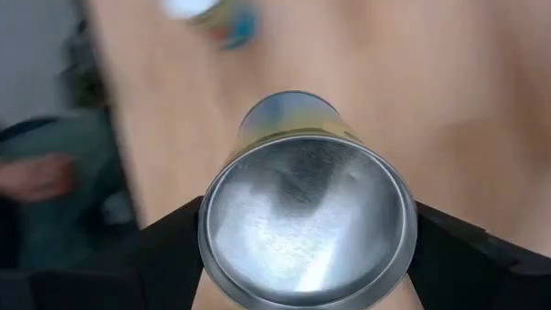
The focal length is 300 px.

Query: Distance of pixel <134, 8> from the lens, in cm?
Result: 38.7
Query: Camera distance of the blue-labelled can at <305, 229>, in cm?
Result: 8.6
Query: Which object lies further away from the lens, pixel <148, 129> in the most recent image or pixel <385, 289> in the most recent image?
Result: pixel <148, 129> in the most recent image
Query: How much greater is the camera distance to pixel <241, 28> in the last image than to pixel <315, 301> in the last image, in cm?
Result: 24.2
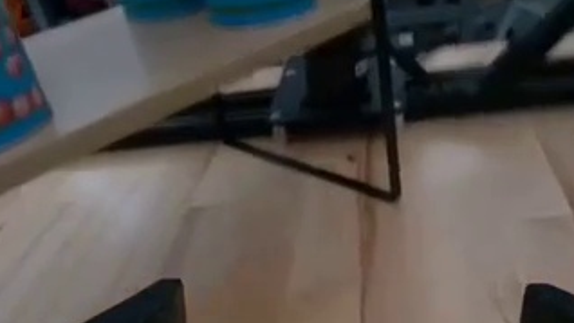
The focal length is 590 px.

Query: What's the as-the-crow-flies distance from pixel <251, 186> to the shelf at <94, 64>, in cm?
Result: 18.4
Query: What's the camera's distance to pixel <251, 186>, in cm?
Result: 48.0
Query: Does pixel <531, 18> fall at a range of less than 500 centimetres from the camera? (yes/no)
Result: yes
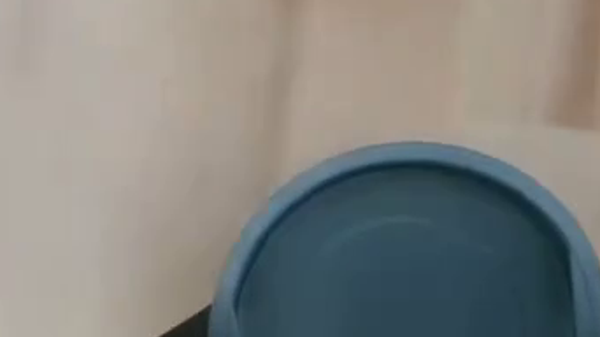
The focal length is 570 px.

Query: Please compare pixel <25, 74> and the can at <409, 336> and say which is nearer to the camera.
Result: can at <409, 336>
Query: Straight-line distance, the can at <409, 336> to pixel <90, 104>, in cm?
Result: 11.2
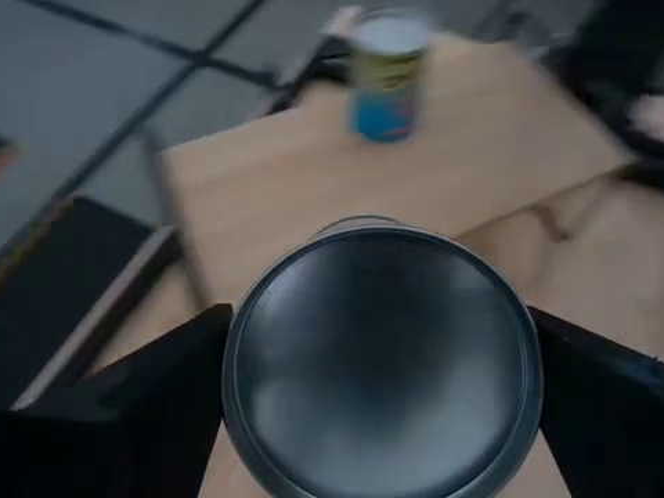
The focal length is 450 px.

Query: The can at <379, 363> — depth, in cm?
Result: 9.4
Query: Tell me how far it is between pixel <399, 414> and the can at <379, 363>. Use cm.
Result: 1.1
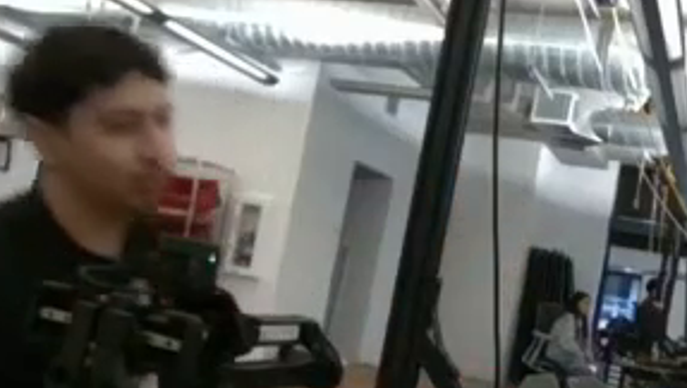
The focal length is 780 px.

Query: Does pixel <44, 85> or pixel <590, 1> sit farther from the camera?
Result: pixel <590, 1>
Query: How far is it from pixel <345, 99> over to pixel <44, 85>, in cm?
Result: 486.4
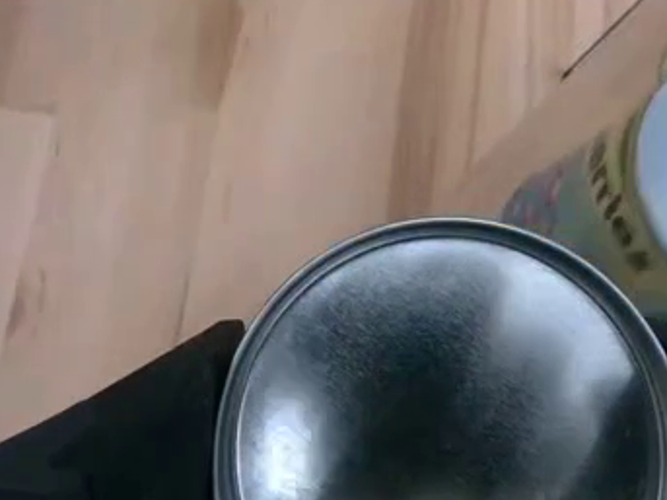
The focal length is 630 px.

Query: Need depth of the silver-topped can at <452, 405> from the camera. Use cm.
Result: 10.3
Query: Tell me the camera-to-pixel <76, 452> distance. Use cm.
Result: 6.5
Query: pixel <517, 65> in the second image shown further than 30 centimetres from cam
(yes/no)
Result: yes
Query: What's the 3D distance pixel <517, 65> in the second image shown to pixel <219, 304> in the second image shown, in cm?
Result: 32.9
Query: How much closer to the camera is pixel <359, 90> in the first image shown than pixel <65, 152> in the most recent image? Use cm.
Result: 5.5
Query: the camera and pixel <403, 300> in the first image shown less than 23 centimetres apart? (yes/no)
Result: no
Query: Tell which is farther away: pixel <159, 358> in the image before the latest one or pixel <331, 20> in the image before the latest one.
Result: pixel <331, 20> in the image before the latest one
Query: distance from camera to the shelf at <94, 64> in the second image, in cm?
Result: 33.0
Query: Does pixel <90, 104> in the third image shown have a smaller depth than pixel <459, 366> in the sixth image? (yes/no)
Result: no
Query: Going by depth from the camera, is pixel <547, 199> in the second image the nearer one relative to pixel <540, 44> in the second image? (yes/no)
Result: yes
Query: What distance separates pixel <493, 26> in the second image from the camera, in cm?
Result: 290.0
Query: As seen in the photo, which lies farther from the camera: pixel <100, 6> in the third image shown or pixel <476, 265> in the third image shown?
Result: pixel <100, 6> in the third image shown
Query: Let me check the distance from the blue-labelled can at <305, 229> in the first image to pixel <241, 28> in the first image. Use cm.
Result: 29.8
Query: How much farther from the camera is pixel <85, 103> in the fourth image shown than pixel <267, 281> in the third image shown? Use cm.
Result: 173.8
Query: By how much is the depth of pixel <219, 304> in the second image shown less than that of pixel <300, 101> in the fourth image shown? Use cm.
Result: 30.2
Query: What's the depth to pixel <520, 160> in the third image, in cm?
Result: 14.9
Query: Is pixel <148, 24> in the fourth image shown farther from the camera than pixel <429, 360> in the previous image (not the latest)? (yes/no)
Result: yes
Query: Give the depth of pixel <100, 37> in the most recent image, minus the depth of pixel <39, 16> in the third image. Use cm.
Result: 23.4
